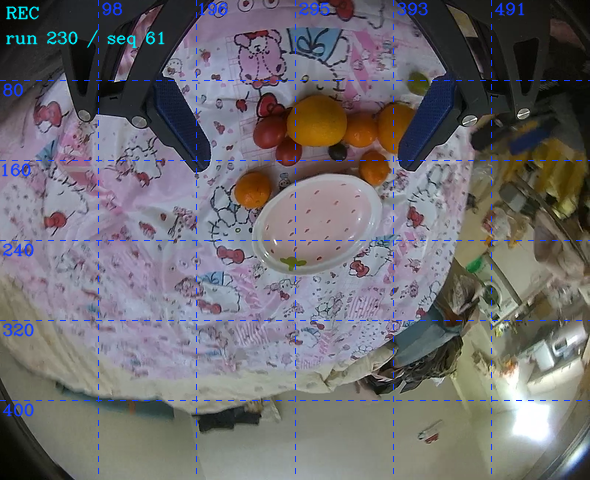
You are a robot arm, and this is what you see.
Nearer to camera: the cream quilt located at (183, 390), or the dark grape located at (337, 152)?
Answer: the dark grape
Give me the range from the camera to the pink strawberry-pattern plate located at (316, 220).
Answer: about 35.1 cm
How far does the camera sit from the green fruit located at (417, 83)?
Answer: about 19.5 cm
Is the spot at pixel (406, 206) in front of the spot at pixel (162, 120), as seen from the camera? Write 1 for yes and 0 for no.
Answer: 0
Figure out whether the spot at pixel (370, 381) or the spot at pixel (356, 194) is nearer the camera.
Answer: the spot at pixel (356, 194)
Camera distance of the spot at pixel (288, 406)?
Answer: about 128.4 cm
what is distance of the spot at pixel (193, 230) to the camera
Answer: about 29.3 cm
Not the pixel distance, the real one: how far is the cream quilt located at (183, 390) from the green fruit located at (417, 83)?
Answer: about 132.4 cm
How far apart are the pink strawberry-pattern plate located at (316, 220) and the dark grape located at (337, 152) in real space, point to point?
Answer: about 12.0 cm
